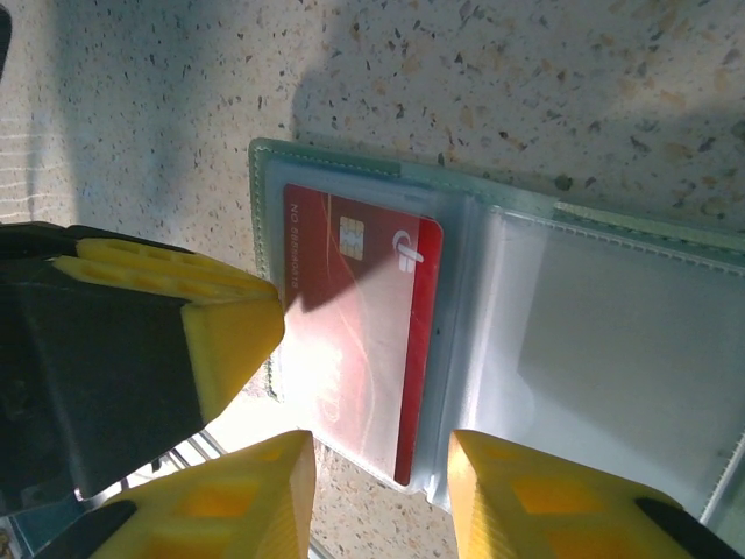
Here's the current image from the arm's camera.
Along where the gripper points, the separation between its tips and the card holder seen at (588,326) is 1.4 centimeters.
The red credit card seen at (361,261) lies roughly 5.4 centimeters from the fingertips.
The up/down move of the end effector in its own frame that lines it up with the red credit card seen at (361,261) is 2.2 centimeters up.
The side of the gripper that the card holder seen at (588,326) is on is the right.
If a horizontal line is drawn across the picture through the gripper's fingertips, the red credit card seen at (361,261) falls above it.
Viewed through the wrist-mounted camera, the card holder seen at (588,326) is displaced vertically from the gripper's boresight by 2.2 centimeters up.
